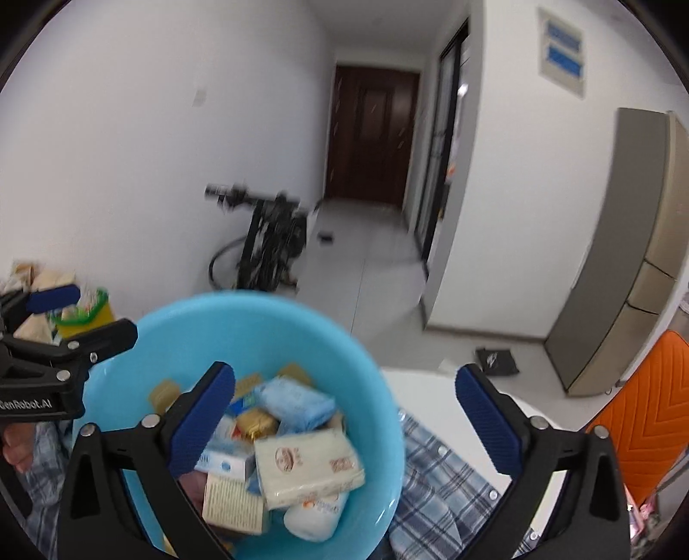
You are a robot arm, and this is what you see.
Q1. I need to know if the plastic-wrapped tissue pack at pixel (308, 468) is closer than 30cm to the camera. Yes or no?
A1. yes

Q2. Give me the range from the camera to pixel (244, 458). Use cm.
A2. Close to 17.3cm.

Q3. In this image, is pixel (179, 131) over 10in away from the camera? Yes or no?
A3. yes

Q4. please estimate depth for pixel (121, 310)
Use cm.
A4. The depth is 71.3cm.

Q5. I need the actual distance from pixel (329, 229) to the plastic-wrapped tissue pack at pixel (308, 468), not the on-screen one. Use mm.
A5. It comes to 2892mm.

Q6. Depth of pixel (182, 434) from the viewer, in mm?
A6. Estimated at 62mm.

